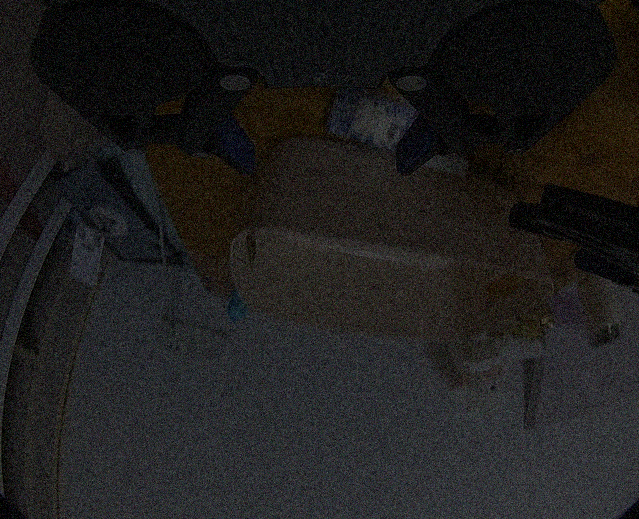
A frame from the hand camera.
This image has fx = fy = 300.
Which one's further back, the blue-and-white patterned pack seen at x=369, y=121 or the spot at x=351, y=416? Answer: I think the spot at x=351, y=416.
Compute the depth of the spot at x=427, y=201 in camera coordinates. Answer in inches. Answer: I'd say 8.5 inches.
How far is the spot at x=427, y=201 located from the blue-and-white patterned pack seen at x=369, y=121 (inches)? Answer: ~3.0 inches
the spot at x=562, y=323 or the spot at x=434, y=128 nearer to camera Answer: Closer: the spot at x=434, y=128
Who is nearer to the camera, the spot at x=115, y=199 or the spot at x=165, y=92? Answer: I'd say the spot at x=165, y=92.
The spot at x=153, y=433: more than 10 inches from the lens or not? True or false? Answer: True.
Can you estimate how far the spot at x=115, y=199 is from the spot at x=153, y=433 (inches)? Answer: Roughly 19.6 inches in a straight line.
